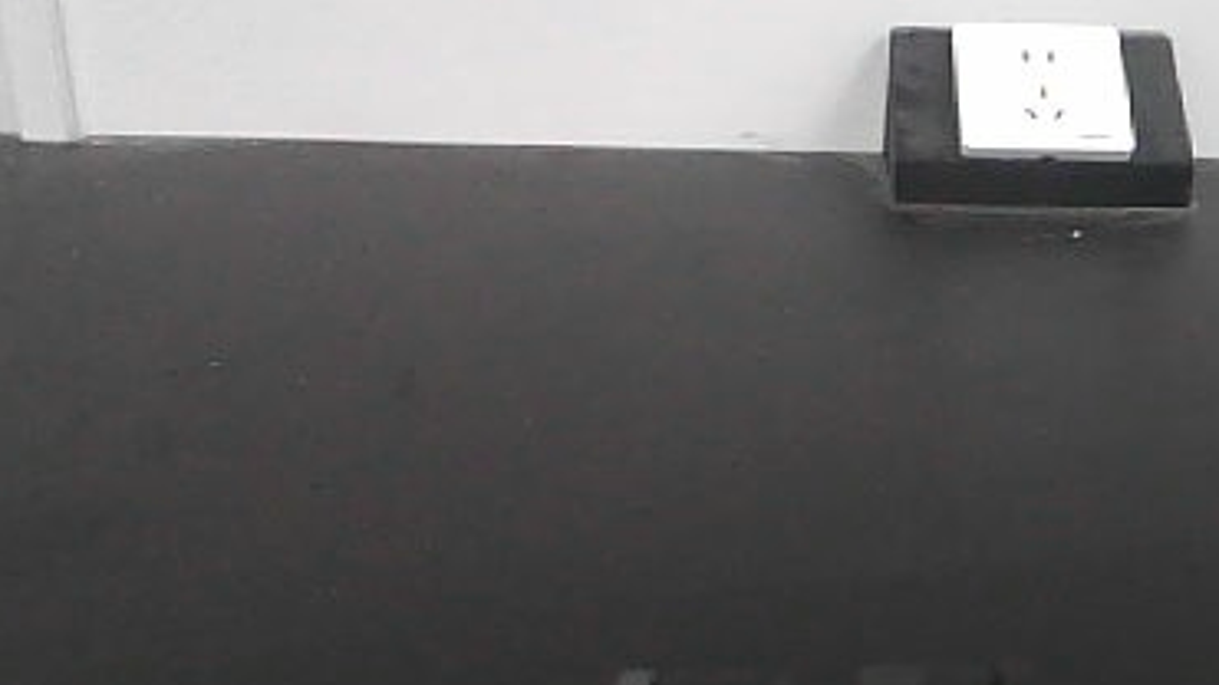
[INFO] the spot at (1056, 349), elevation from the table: 0.0 in
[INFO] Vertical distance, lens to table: 9.9 in
